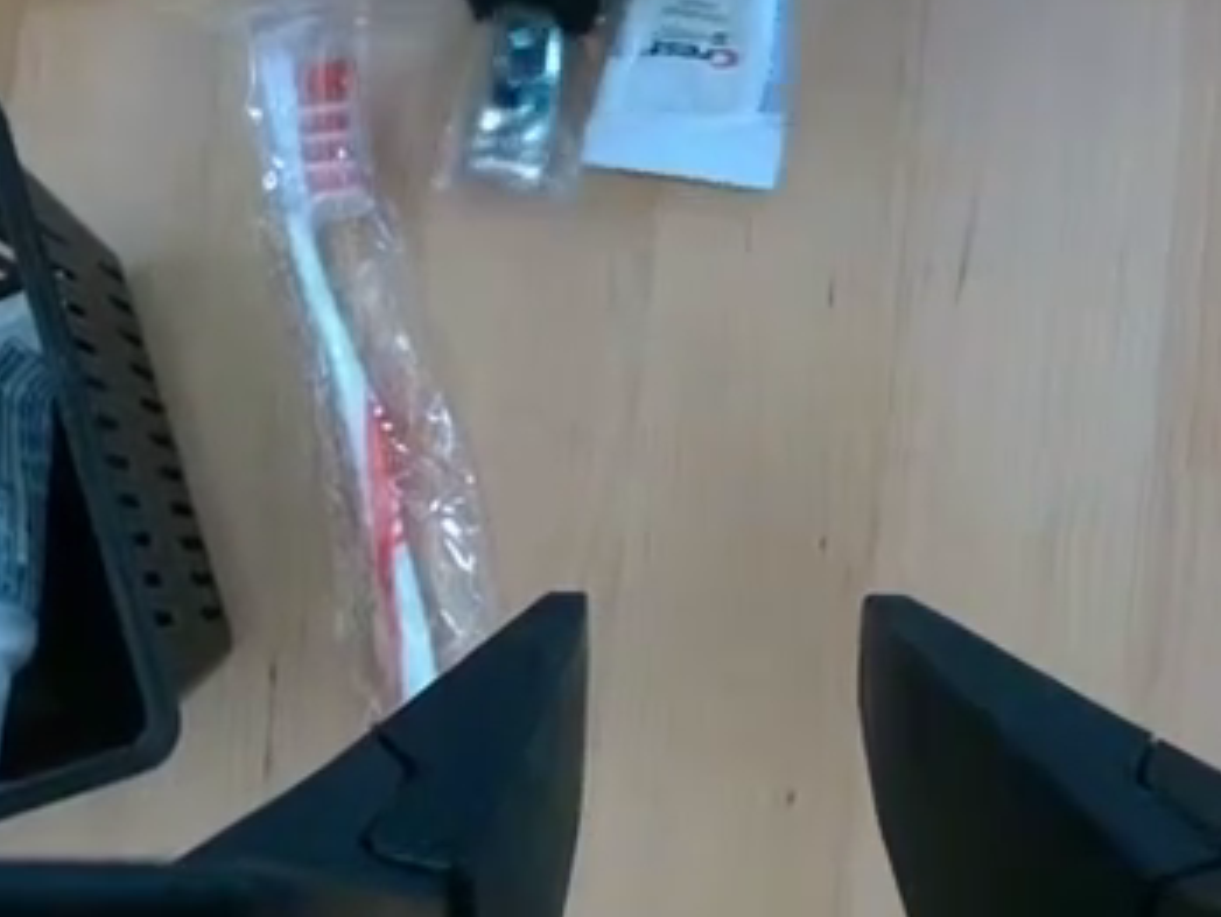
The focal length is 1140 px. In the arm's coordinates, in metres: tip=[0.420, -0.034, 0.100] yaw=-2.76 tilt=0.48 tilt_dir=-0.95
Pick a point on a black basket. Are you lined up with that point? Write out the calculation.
Black basket: at (117, 505)
Where the gripper would land: (743, 609)
Offset right in the picture ≈ -0.094 m
Offset up in the picture ≈ 0.018 m
Picture right, in the arm's axes = (cos(yaw), sin(yaw)) = (cos(-2.76), sin(-2.76)) = (-0.928, -0.372)
Picture up, in the arm's axes = (-sin(yaw), cos(yaw)) = (0.372, -0.928)
Move = offset right * picture right + offset up * picture up = -0.094 * (-0.928, -0.372) + 0.018 * (0.372, -0.928) = (0.094, 0.018) m
Target = tip + move = (0.420, -0.034) + (0.094, 0.018) = (0.514, -0.016) m
Length of the move = sqrt(0.094^2 + 0.018^2) = 0.096 m
Lined up (within 0.02 m)? 0.096 >= 0.02, so no
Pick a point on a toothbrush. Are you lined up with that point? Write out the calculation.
Toothbrush: at (362, 379)
Where the gripper would land: (743, 609)
Offset right in the picture ≈ -0.072 m
Offset up in the picture ≈ 0.045 m
Picture right, in the arm's axes = (cos(yaw), sin(yaw)) = (cos(-2.76), sin(-2.76)) = (-0.928, -0.372)
Picture up, in the arm's axes = (-sin(yaw), cos(yaw)) = (0.372, -0.928)
Move = offset right * picture right + offset up * picture up = -0.072 * (-0.928, -0.372) + 0.045 * (0.372, -0.928) = (0.084, -0.015) m
Target = tip + move = (0.420, -0.034) + (0.084, -0.015) = (0.504, -0.049) m
Length of the move = sqrt(0.084^2 + (-0.015)^2) = 0.085 m
Lined up (within 0.02 m)? 0.085 >= 0.02, so no
